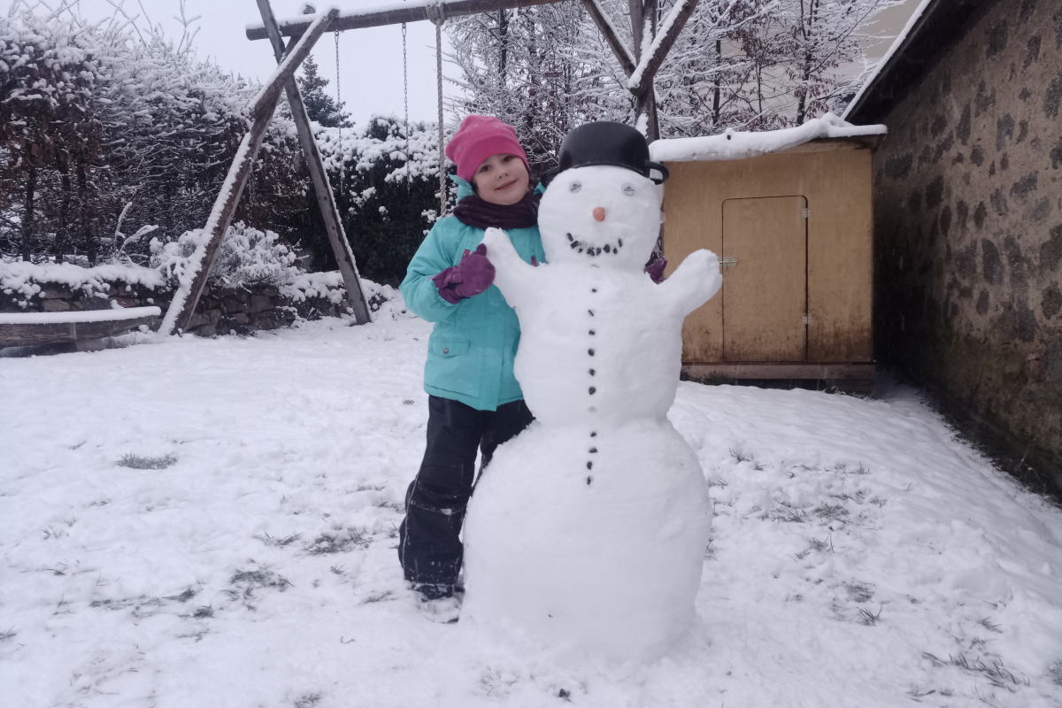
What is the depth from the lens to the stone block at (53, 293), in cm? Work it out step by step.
Opposite edges: (40, 292), (72, 294)
Actual size across the line of sight ≈ 30.1 cm
Size in pixels = sqrt((72 - 40)^2 + (294 - 292)^2) = 32 px
Focal length ≈ 650 px
Depth = focal length * actual size / size in pixels = 650 * 30.1 / 32 = 611.4 cm
